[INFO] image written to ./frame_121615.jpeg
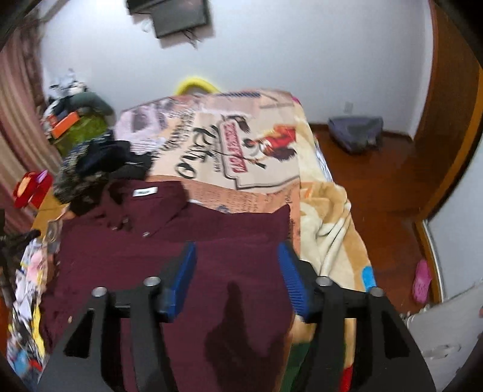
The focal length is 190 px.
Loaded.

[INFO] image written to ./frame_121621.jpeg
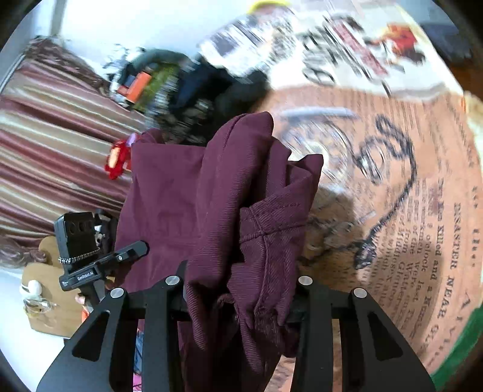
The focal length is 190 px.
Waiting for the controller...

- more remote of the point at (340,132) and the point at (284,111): the point at (284,111)
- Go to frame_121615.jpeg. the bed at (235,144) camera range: 526 mm
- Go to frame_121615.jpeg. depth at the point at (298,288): 73 mm
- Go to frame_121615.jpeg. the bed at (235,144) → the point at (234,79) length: 989 mm
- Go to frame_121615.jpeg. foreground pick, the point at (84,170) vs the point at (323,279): the point at (323,279)
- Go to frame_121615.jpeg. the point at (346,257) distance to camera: 256 mm
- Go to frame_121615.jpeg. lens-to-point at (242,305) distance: 189 mm
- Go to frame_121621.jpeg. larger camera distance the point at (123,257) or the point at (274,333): the point at (123,257)
